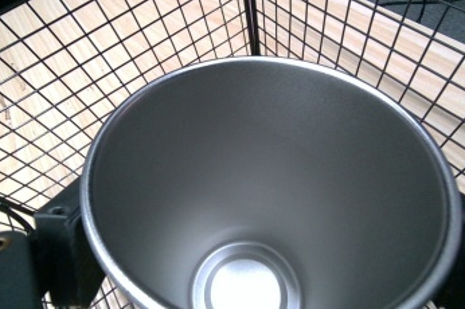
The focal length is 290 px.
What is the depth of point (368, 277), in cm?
7.8
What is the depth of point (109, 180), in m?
0.073
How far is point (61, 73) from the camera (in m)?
0.301
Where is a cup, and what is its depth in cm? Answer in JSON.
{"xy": [273, 173], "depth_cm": 10.4}
